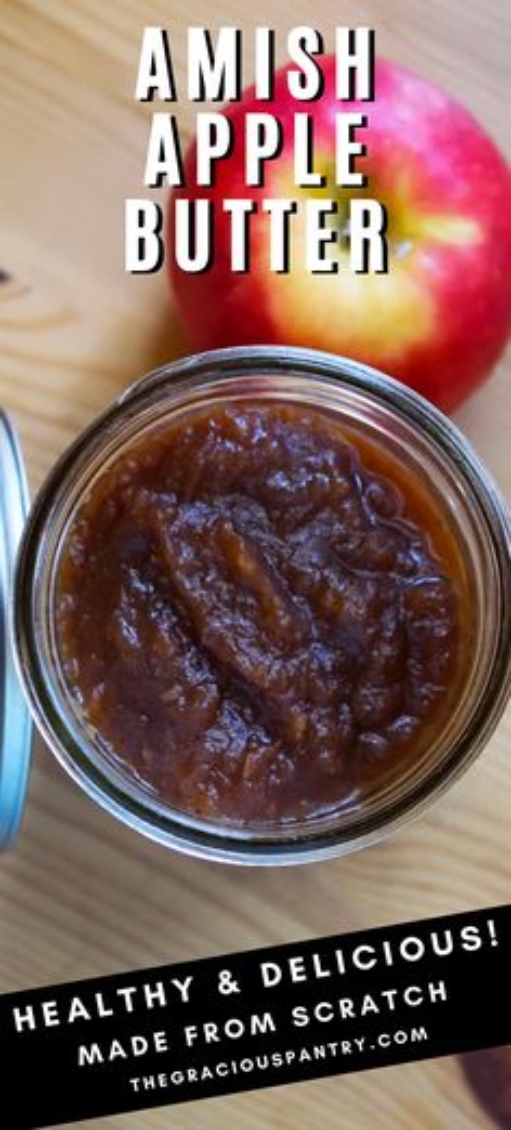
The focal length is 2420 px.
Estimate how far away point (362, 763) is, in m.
0.376
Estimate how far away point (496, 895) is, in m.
0.411
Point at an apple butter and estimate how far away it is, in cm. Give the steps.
Location: (260, 611)
Opposite edges: (182, 416), (338, 806)
Size in pixels = sqrt((338 - 182)**2 + (806 - 416)**2) = 420 px
Physical size ~ 6.5 cm
Distance from the camera = focal length * physical size / size in pixels = 2420 * 6.5 / 420 = 37.5 cm
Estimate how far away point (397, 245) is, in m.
0.382
